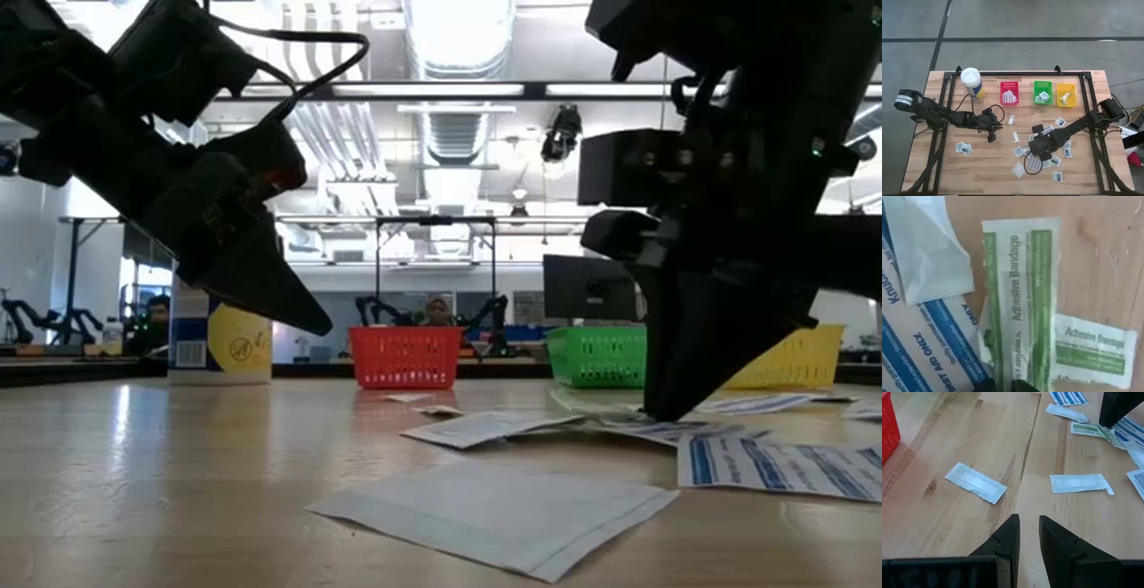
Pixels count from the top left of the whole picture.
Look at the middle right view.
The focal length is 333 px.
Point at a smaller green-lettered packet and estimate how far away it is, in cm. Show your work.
Location: (1093, 351)
Edge pixels: (1088, 382), (1097, 322)
Span in the image = sqrt((1097 - 1088)^2 + (382 - 322)^2) = 61 px
Real span: about 2.1 cm
Distance = focal length * real span / span in the image = 333 * 2.1 / 61 = 11.5 cm
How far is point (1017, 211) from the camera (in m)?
0.104
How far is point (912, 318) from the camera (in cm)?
9.6
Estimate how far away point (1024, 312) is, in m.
0.106
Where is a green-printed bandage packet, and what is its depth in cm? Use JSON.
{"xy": [1018, 308], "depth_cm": 10.5}
